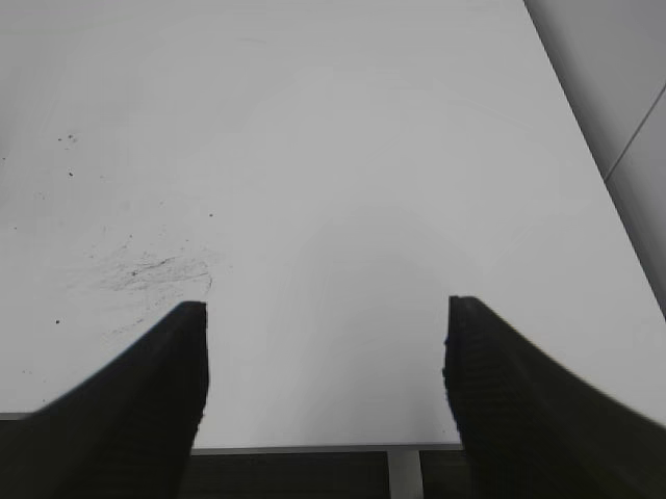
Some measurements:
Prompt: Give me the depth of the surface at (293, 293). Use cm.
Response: About 38.9 cm from the camera.

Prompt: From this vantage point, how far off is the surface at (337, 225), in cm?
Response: Around 42.8 cm.

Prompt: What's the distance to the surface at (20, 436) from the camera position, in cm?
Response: 6.9 cm from the camera.

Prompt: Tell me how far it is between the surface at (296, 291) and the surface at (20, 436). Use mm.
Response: ~321 mm

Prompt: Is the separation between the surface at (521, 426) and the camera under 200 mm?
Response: Yes.

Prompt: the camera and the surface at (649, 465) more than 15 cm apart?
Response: No.

